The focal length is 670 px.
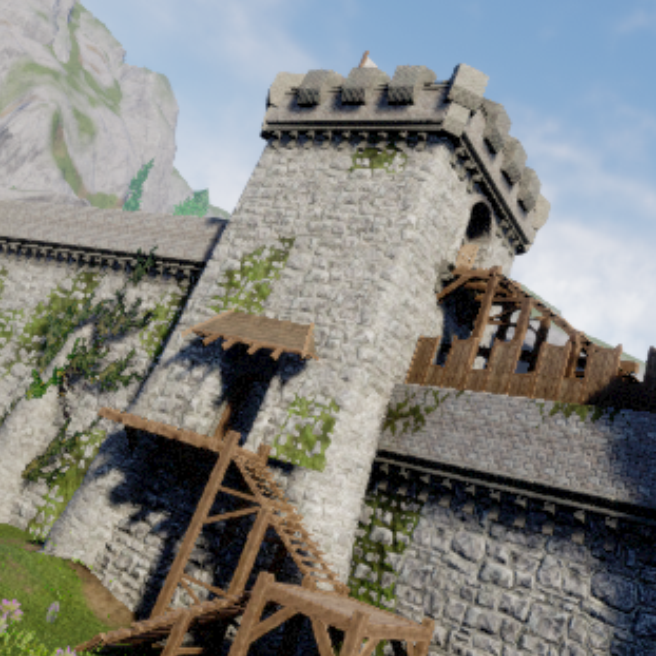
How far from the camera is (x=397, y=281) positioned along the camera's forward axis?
25574 mm

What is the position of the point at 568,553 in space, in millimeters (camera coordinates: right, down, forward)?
(6887, 6307, 19065)

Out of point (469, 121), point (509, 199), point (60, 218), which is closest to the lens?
point (469, 121)

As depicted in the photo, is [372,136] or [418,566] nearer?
[418,566]

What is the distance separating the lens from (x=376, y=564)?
24127 mm

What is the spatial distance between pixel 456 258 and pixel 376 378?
900cm

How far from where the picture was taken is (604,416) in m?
19.2

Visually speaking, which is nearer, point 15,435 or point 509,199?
point 509,199

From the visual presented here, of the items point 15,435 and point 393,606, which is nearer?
point 393,606

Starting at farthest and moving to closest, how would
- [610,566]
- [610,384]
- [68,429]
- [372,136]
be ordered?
[68,429]
[372,136]
[610,384]
[610,566]

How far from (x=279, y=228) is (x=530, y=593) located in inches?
688

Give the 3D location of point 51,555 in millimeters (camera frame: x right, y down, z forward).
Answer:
(-9039, 7530, 26711)

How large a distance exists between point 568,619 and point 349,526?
7.71 metres

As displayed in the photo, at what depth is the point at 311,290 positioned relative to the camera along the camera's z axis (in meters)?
27.3

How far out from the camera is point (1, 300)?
43.8 m

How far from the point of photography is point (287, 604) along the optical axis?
1808 centimetres

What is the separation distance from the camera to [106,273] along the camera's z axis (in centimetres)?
3894

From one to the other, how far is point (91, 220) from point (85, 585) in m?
22.5

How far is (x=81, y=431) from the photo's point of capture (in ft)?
116

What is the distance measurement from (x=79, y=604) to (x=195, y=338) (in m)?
9.91

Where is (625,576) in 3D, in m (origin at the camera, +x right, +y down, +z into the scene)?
(7.93, 6.53, 17.63)

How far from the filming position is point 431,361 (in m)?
26.3

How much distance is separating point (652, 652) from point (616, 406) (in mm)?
6489
